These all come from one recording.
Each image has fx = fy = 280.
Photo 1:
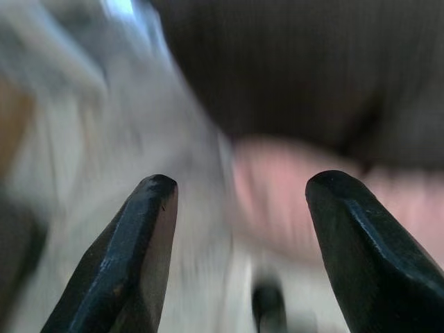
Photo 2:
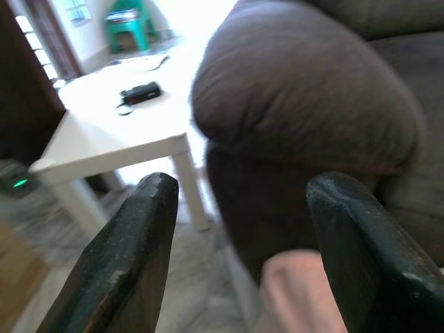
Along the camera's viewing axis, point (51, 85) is 82 cm out.
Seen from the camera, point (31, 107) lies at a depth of 89 cm.
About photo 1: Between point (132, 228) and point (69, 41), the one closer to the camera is point (132, 228).
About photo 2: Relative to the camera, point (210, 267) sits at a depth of 76 cm.
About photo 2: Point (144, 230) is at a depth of 6 cm.
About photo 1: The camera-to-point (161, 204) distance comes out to 7 cm.
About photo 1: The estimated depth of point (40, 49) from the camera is 75 cm.
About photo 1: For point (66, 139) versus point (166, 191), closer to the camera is point (166, 191).
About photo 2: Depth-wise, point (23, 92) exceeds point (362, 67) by 59 cm.
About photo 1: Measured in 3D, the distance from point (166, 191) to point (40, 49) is 86 cm.
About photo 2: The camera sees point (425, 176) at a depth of 33 cm.
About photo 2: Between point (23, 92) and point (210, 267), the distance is 77 cm.
